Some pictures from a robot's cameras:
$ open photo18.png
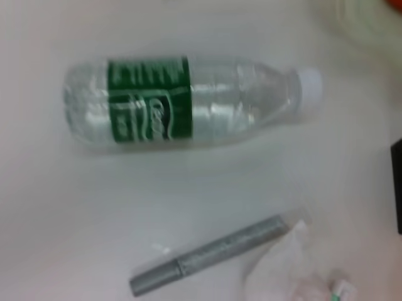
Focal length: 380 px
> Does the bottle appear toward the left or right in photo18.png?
left
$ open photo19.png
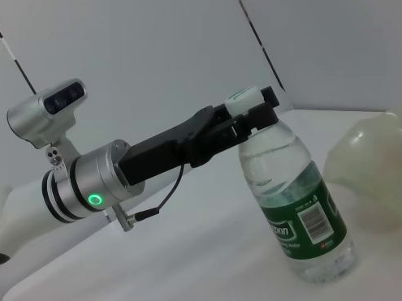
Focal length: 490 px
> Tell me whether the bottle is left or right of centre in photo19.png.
right
